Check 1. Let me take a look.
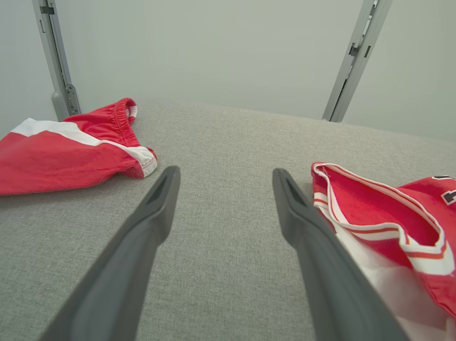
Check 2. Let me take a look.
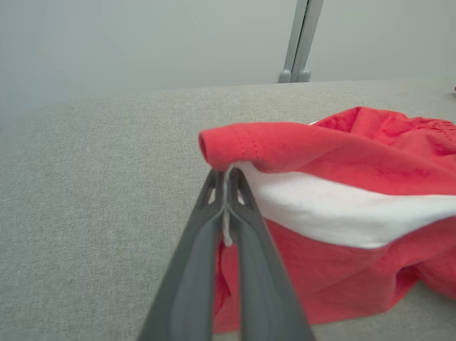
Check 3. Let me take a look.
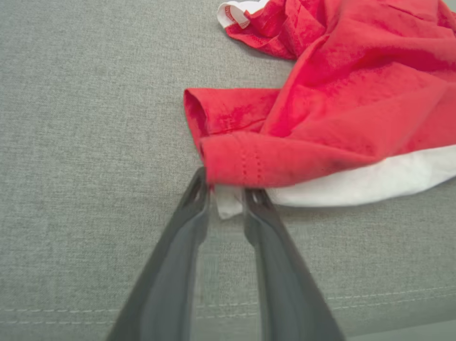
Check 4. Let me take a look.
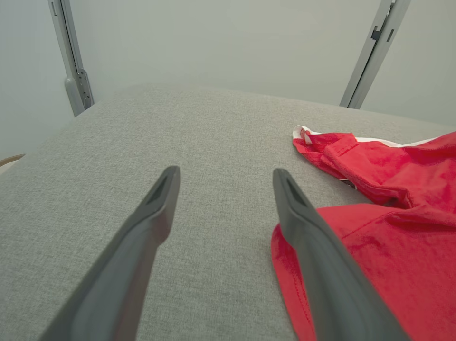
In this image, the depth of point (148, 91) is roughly 44.1 cm.
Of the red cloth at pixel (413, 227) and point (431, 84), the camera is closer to the red cloth at pixel (413, 227).
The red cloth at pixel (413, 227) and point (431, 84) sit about 83.4 cm from each other.
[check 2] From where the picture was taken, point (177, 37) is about 62.8 cm away.
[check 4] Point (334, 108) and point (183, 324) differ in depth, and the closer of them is point (183, 324).
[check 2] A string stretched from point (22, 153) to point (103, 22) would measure 47.0 cm.
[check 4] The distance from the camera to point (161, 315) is 16.5 cm.
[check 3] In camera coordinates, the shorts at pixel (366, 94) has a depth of 15.6 cm.
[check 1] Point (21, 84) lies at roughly 59.6 cm from the camera.
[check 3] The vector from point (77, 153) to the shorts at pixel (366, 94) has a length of 18.8 cm.
